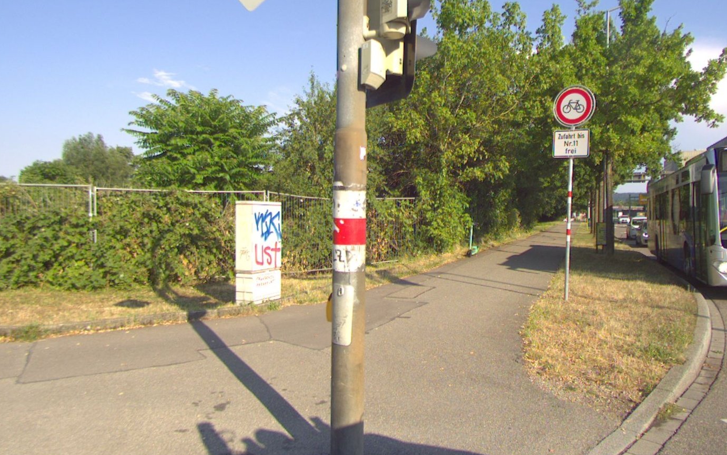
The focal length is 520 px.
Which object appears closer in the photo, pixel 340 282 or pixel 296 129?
pixel 340 282

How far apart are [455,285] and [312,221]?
4244 millimetres

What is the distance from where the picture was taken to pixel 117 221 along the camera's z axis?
993 cm

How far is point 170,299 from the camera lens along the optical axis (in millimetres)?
7955

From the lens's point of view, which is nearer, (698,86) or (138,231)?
(138,231)

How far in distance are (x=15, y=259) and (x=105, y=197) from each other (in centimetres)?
211

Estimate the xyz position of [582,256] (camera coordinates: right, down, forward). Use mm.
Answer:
(7372, 936, 17624)

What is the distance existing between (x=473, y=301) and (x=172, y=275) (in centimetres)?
589

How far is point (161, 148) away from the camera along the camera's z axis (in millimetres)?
12349

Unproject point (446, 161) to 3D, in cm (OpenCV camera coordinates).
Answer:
(257, -195, 1607)

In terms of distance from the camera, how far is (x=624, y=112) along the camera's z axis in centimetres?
1523

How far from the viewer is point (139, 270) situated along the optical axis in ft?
33.4

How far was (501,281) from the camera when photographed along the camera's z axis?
36.3ft

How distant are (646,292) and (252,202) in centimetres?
805

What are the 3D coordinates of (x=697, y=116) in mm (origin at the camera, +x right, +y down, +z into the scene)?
(9401, -2994, 14661)

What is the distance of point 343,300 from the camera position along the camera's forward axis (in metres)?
8.50

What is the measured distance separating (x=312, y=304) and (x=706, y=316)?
564 cm

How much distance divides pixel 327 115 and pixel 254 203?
10.7 feet

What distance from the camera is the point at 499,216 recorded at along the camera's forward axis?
24534 millimetres

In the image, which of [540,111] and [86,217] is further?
[540,111]

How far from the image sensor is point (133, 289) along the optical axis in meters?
9.71

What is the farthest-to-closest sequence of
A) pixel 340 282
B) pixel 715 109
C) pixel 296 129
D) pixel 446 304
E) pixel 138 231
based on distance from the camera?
pixel 715 109 → pixel 296 129 → pixel 138 231 → pixel 340 282 → pixel 446 304

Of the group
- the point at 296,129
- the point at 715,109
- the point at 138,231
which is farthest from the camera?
the point at 715,109
